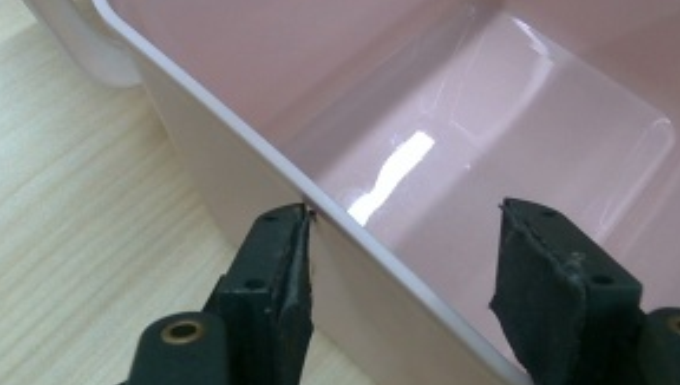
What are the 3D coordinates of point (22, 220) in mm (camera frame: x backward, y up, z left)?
(-234, -13, 141)

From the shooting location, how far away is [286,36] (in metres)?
0.217

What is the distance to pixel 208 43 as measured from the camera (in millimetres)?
193

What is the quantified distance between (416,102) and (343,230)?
0.178 m

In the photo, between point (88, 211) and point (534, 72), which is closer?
point (88, 211)

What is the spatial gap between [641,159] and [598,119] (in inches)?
1.14

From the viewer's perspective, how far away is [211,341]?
0.216 feet

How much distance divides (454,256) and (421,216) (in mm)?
24

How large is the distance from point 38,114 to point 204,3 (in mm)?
132

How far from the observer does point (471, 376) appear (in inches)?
3.66

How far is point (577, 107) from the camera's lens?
26.2 cm

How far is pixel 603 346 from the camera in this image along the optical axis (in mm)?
69

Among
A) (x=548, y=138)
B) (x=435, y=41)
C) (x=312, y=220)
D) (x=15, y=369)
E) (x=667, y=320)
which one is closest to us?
(x=667, y=320)

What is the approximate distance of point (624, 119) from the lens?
25.9cm

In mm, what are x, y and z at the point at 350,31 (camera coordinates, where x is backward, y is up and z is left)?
(-242, 75, -5)

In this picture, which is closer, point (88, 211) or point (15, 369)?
point (15, 369)

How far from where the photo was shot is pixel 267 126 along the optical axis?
0.239m

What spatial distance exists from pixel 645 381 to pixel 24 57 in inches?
12.28

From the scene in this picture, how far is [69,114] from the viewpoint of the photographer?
0.261 metres

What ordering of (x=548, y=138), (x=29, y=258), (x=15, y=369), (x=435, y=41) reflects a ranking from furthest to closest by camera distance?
1. (x=435, y=41)
2. (x=548, y=138)
3. (x=29, y=258)
4. (x=15, y=369)

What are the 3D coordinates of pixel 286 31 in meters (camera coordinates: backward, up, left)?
(-0.216, 0.067, 0.022)

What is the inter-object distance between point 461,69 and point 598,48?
2.88 inches
